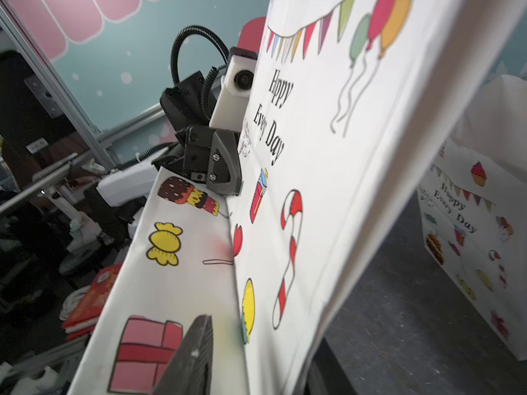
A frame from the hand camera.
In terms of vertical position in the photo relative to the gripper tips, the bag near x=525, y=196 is further up.
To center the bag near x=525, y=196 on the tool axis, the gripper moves 24.7 cm to the right and 2.6 cm down.
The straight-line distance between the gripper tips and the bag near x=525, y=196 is 28.9 cm.
